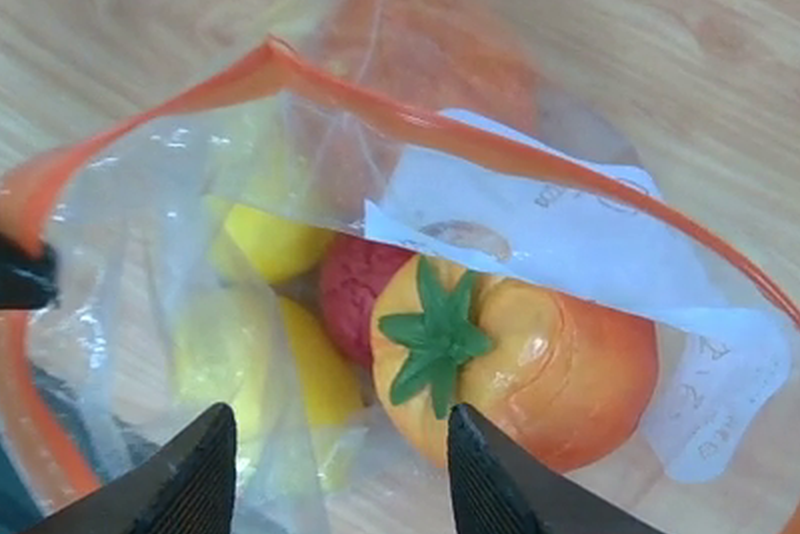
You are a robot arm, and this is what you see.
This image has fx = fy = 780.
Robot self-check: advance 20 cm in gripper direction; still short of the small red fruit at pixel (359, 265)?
Nope
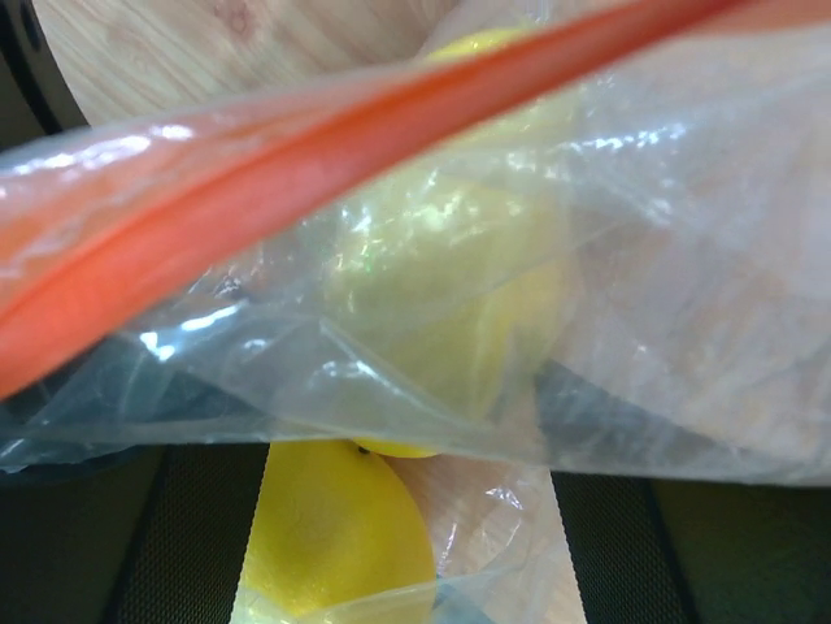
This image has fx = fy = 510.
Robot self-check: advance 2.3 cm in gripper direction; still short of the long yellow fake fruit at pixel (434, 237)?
Yep
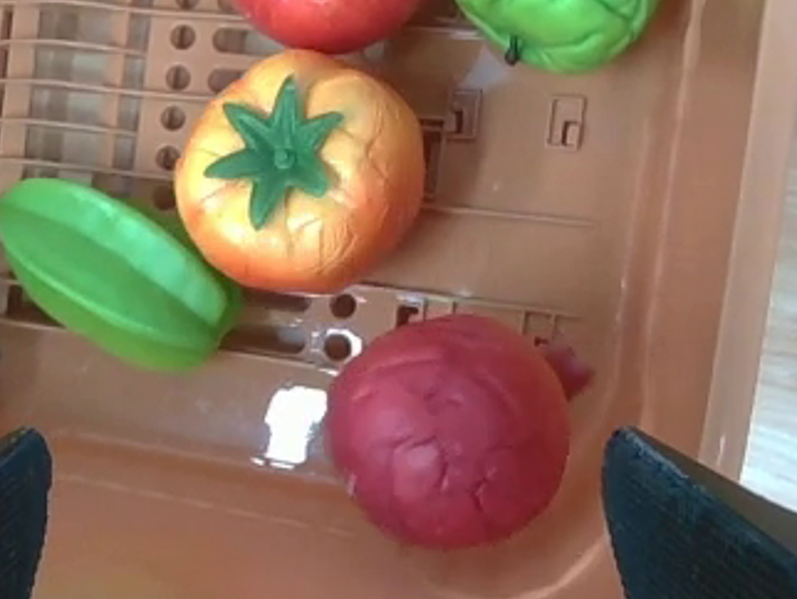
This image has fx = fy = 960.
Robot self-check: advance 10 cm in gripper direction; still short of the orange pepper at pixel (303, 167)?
Yep
